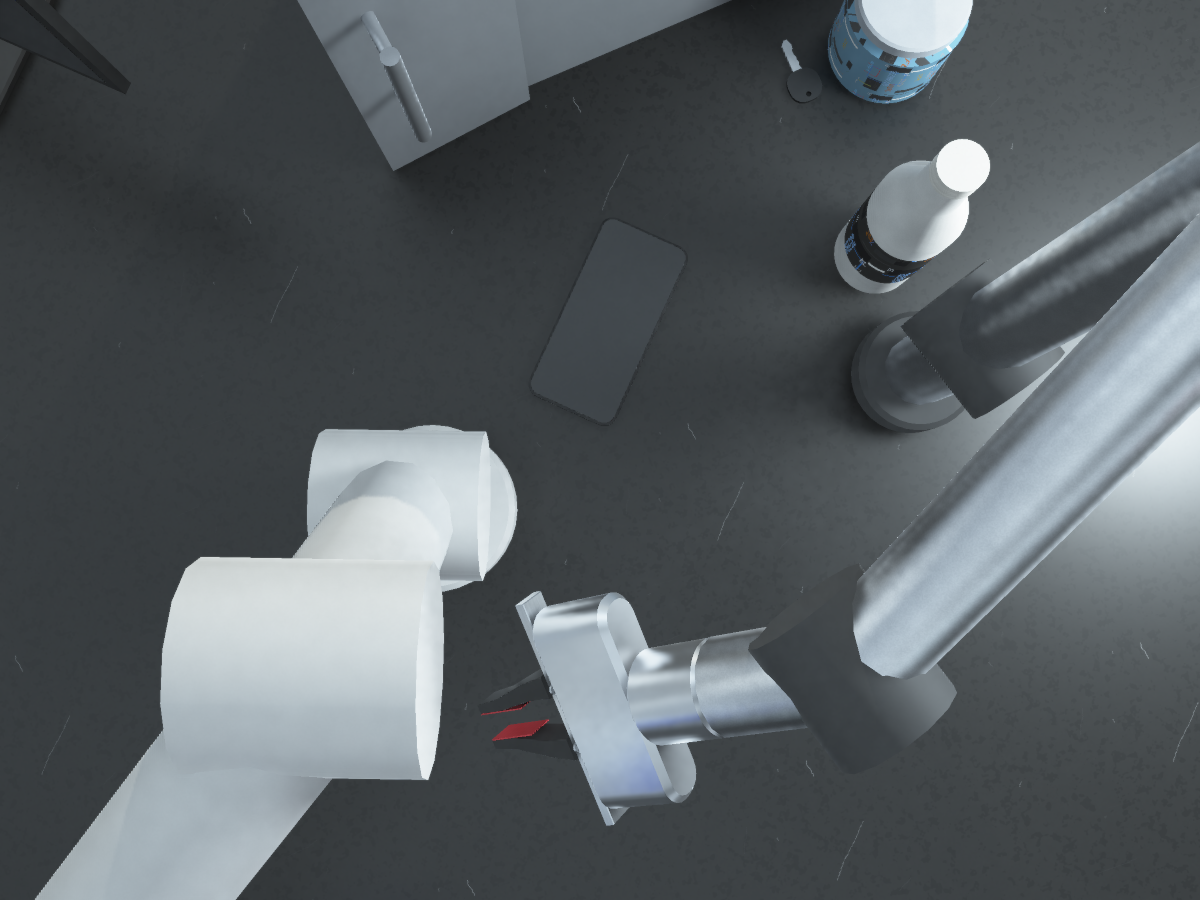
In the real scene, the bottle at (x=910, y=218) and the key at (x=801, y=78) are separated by 22.1 centimetres, point to point.
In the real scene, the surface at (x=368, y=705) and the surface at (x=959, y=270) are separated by 62.6 centimetres, point to point.
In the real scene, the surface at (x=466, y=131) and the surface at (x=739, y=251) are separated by 22.1 centimetres, point to point.
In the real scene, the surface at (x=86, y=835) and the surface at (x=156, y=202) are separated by 54.9 centimetres, point to point.
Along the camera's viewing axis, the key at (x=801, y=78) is 96.0 centimetres out.
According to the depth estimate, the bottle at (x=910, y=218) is 78.9 centimetres from the camera.
